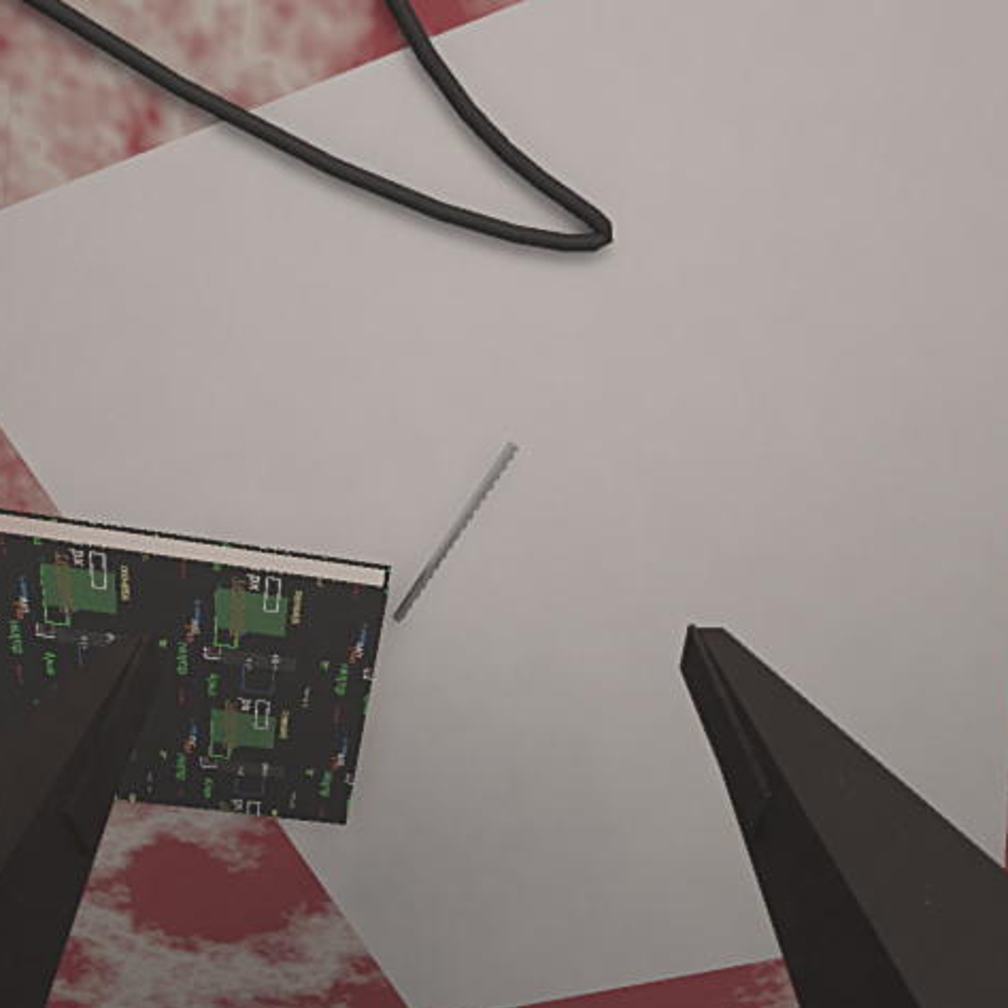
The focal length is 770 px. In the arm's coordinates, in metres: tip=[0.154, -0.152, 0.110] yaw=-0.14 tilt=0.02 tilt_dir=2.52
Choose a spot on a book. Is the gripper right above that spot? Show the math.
Book: at (62, 588)
Where the gripper would land: (430, 364)
Error right in the picture ~ -0.119 m
Error up in the picture ~ -0.069 m
Picture right, in the arm's axes = (cos(yaw), sin(yaw)) = (cos(-0.14), sin(-0.14)) = (0.990, -0.140)
Picture up, in the arm's axes = (-sin(yaw), cos(yaw)) = (0.140, 0.990)
Move = error right * picture right + error up * picture up = -0.119 * (0.990, -0.140) + (-0.069) * (0.140, 0.990) = (-0.127, -0.052) m
Goal = tip + move = (0.154, -0.152) + (-0.127, -0.052) = (0.027, -0.204) m
Length of the move = sqrt((-0.127)**2 + (-0.052)**2) = 0.137 m
Lined up (within 0.02 m)? 0.137 >= 0.02, so no
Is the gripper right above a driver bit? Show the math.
Driver bit: at (456, 530)
Where the gripper would land: (430, 364)
Error right in the picture ~ 0.008 m
Error up in the picture ~ -0.054 m
Picture right, in the arm's axes = (cos(yaw), sin(yaw)) = (cos(-0.14), sin(-0.14)) = (0.990, -0.140)
Picture up, in the arm's axes = (-sin(yaw), cos(yaw)) = (0.140, 0.990)
Move = error right * picture right + error up * picture up = 0.008 * (0.990, -0.140) + (-0.054) * (0.140, 0.990) = (0.000, -0.055) m
Goal = tip + move = (0.154, -0.152) + (0.000, -0.055) = (0.154, -0.207) m
Length of the move = sqrt(0.000**2 + (-0.055)**2) = 0.055 m
Lined up (within 0.02 m)? 0.055 >= 0.02, so no
